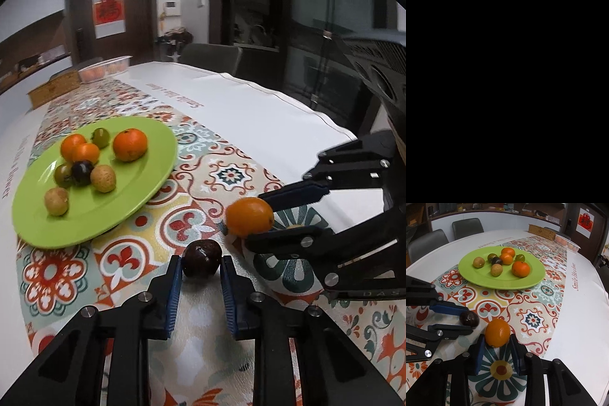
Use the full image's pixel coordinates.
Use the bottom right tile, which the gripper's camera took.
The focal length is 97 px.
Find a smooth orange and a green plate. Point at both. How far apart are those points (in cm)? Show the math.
Smooth orange: at (497, 333), depth ≈ 11.1 cm
Green plate: at (535, 279), depth ≈ 18.1 cm
Offset across the image ≈ 11.9 cm
Depth offset = 18.1 - 11.1 = 7.0 cm
Distance = sqrt(offset across the image^2 + depth offset^2) = sqrt(11.9^2 + 7.0^2) = 13.8 cm
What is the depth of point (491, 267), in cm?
19.1
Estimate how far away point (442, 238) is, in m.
0.57
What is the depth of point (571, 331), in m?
0.14
